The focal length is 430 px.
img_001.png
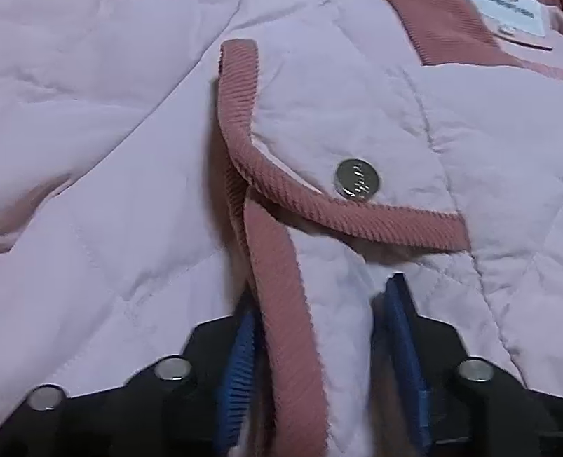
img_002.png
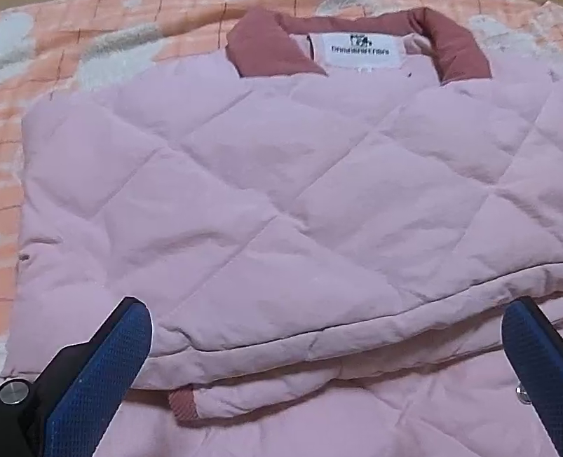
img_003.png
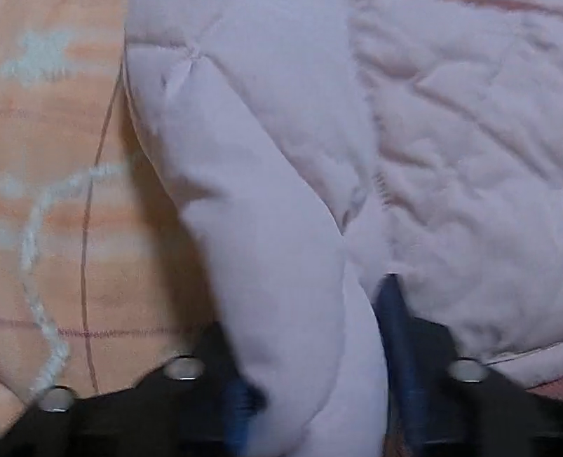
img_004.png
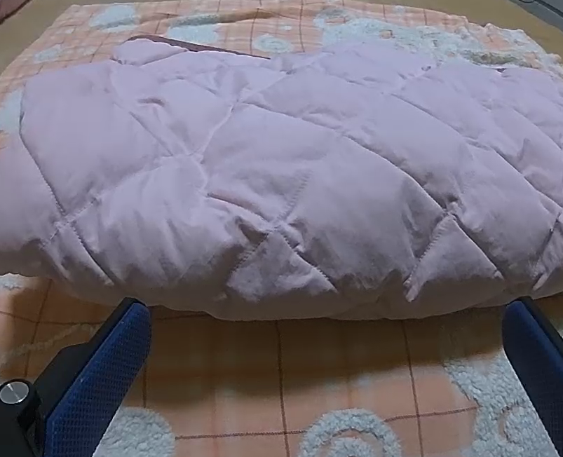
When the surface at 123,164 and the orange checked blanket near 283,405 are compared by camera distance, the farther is the orange checked blanket near 283,405.
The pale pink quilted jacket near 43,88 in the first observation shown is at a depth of 140 mm.
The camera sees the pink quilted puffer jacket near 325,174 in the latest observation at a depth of 221 mm.
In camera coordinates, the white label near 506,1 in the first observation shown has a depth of 260 mm.
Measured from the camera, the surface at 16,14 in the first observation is 155 mm away.
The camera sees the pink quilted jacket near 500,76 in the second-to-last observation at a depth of 146 mm.
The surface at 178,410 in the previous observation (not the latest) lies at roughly 74 mm from the camera.
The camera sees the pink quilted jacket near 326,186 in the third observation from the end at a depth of 206 mm.
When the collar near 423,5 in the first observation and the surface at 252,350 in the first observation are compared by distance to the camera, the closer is the surface at 252,350 in the first observation.
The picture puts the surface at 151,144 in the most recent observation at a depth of 226 mm.
